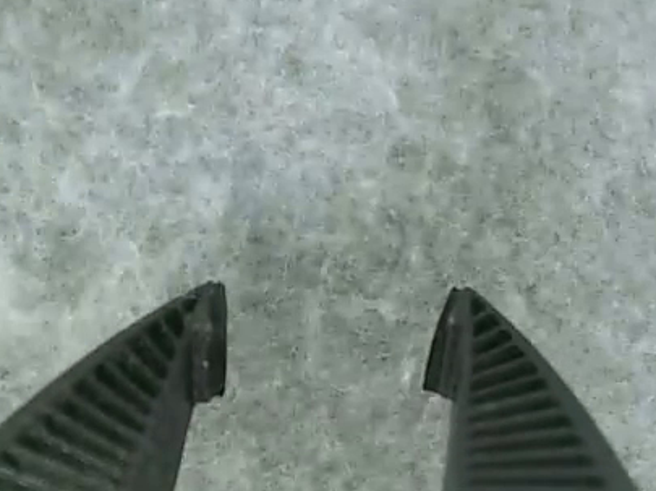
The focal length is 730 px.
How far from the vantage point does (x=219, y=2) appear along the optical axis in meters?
0.158

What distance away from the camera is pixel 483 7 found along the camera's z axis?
0.581ft

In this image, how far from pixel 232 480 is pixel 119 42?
0.321 feet

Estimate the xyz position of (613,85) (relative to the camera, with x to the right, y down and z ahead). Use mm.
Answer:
(72, -41, 189)

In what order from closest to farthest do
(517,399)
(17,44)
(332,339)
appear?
(517,399)
(17,44)
(332,339)

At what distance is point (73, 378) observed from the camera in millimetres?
102

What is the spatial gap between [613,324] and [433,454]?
57 mm

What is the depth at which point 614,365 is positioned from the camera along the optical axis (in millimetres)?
191

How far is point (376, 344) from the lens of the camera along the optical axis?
0.563 ft

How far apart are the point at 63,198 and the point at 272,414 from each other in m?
0.065

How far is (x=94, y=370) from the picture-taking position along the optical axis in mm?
104

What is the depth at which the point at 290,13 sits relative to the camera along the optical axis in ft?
0.534

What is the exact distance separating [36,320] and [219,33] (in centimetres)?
7.3

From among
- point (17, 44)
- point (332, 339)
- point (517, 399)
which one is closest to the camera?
point (517, 399)

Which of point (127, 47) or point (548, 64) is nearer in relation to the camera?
point (127, 47)

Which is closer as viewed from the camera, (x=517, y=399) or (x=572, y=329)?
(x=517, y=399)

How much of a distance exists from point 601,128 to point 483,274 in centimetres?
4.9

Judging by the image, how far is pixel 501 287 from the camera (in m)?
0.181

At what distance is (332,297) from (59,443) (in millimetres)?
86

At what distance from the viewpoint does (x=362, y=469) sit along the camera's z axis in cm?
17.2

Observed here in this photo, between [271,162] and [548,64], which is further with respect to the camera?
[548,64]

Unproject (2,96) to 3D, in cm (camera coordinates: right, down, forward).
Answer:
(-6.7, -3.1, 14.5)

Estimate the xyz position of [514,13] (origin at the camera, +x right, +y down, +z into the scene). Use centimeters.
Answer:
(4.6, -5.7, 18.0)
